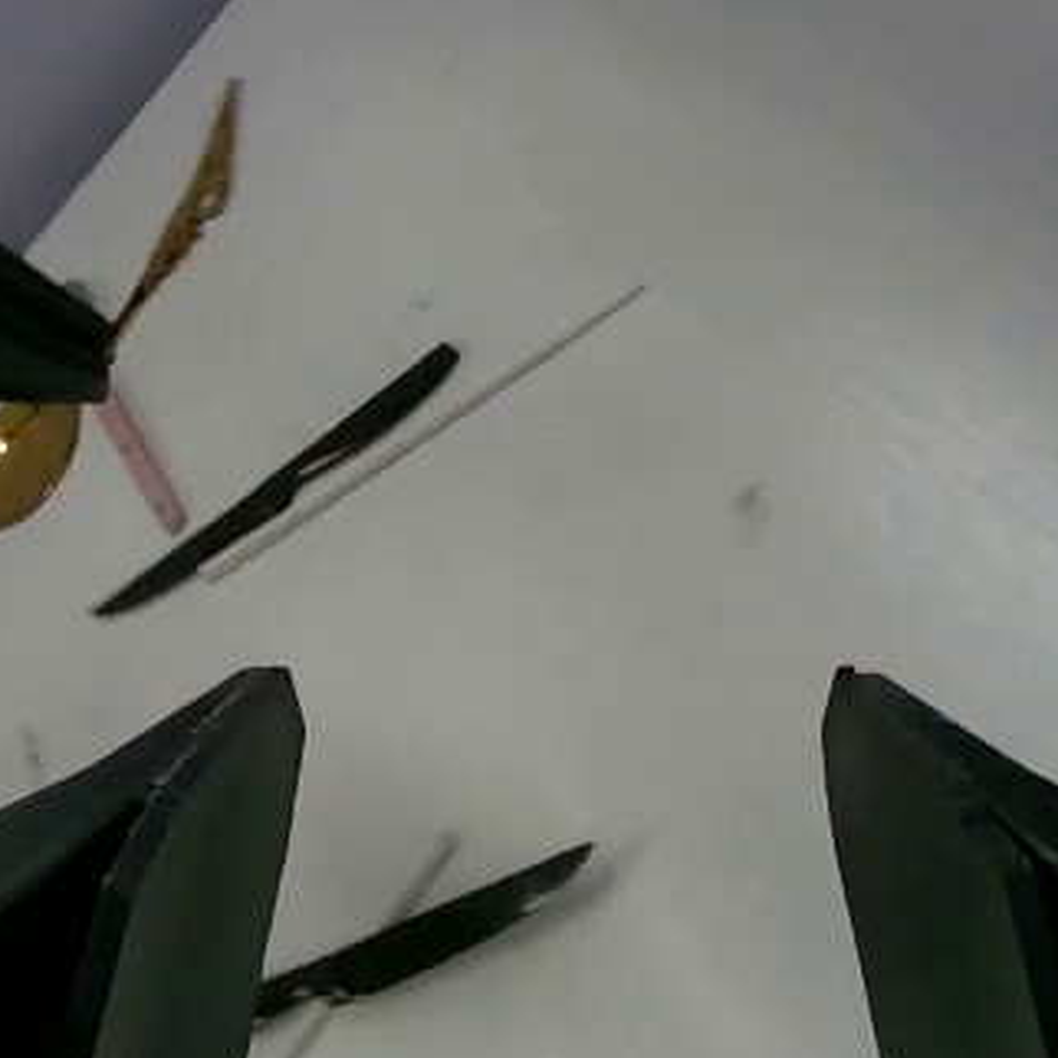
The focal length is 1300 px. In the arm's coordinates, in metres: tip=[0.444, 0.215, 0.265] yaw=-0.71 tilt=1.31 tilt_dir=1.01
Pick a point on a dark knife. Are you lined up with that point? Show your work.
Dark knife: at (402, 399)
Going straight down, the gripper lands at: (1052, 925)
Error right in the picture ≈ -0.232 m
Error up in the picture ≈ 0.228 m
Picture right, in the arm's axes = (cos(yaw), sin(yaw)) = (cos(-0.71), sin(-0.71)) = (0.758, -0.652)
Picture up, in the arm's axes = (-sin(yaw), cos(yaw)) = (0.652, 0.758)
Move = error right × picture right + error up × picture up = -0.232 × (0.758, -0.652) + 0.228 × (0.652, 0.758) = (-0.027, 0.324) m
Target = tip + move = (0.444, 0.215) + (-0.027, 0.324) = (0.417, 0.539) m
Distance to move = √((-0.027)² + 0.324²) = 0.325 m
Lined up (within 0.02 m)? 0.325 ≥ 0.02, so no
